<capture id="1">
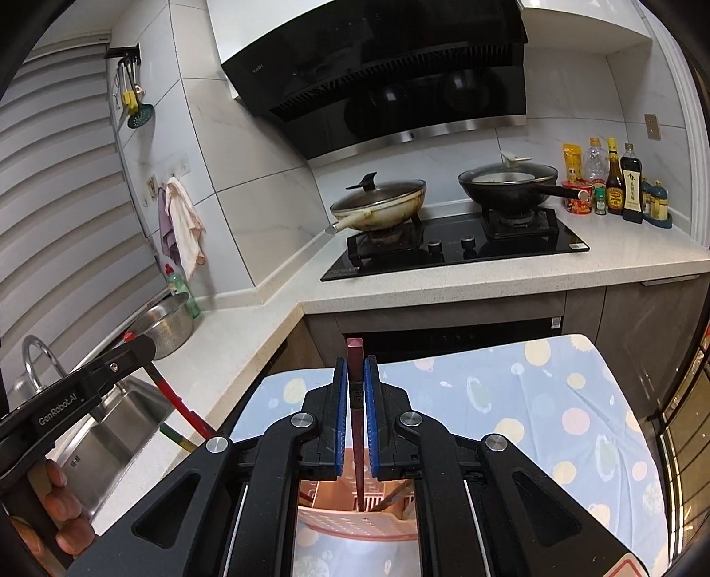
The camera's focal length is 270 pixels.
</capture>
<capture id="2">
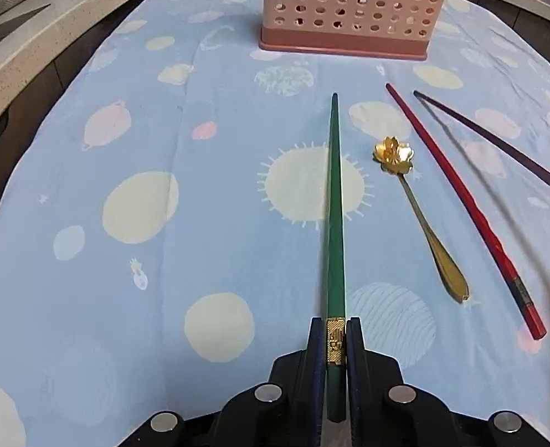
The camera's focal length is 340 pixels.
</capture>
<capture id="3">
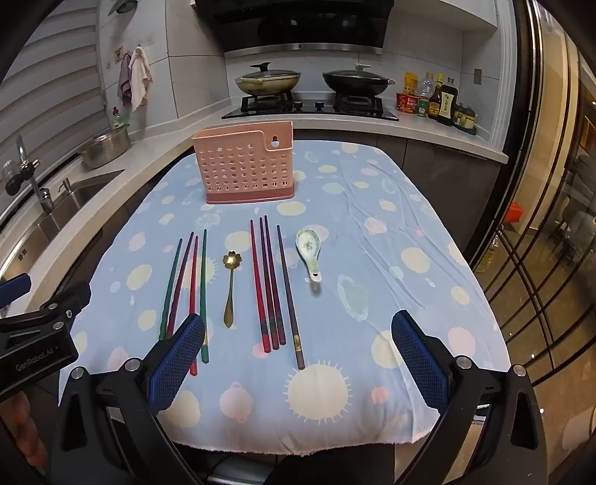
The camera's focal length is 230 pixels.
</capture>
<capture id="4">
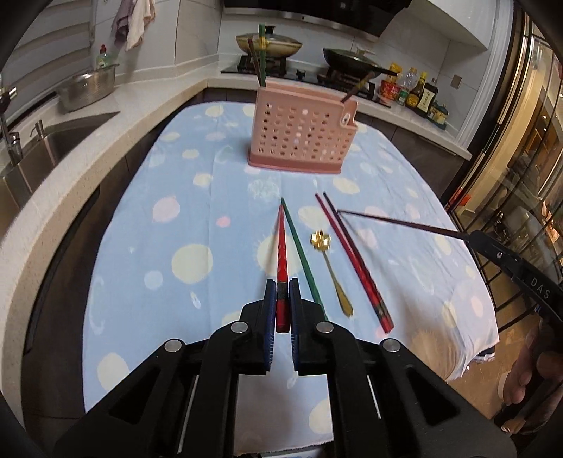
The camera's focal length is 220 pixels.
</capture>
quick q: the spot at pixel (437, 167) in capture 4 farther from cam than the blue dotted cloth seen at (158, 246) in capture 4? Yep.
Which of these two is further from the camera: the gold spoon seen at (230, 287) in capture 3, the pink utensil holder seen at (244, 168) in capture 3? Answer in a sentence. Between the gold spoon seen at (230, 287) in capture 3 and the pink utensil holder seen at (244, 168) in capture 3, the greater distance from the camera belongs to the pink utensil holder.
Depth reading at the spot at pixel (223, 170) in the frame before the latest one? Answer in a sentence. The range from the camera to the spot at pixel (223, 170) in the frame before the latest one is 40.2 centimetres.
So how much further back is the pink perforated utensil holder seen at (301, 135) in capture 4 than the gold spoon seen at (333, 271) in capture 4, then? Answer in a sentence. The depth offset of the pink perforated utensil holder seen at (301, 135) in capture 4 relative to the gold spoon seen at (333, 271) in capture 4 is 7.2 centimetres.
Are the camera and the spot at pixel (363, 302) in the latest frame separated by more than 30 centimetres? Nope.
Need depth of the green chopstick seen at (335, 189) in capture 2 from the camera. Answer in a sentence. The green chopstick seen at (335, 189) in capture 2 has a depth from the camera of 20.0 centimetres.
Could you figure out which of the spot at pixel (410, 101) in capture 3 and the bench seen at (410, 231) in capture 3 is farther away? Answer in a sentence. Comparing the spot at pixel (410, 101) in capture 3 with the bench seen at (410, 231) in capture 3, the object at greater depth is the spot at pixel (410, 101) in capture 3.
